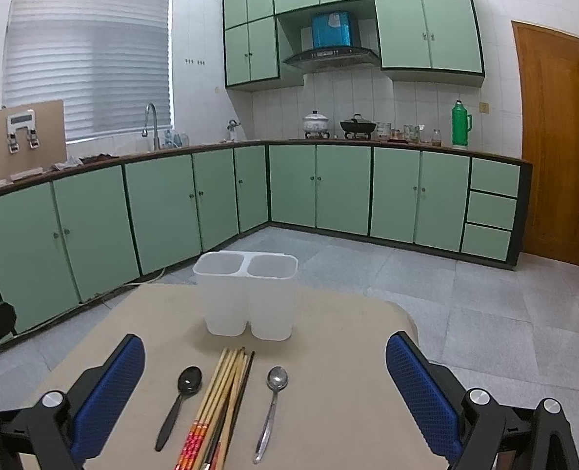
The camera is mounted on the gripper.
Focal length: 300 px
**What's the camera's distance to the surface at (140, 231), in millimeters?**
Around 1625 millimeters

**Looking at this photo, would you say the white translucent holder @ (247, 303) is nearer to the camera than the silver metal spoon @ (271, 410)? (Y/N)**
N

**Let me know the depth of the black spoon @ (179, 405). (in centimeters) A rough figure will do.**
Around 32 centimeters

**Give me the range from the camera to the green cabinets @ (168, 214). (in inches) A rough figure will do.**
Around 70 inches

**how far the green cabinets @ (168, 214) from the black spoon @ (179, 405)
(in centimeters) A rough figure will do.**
Around 162 centimeters

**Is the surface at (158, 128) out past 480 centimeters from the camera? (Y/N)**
N

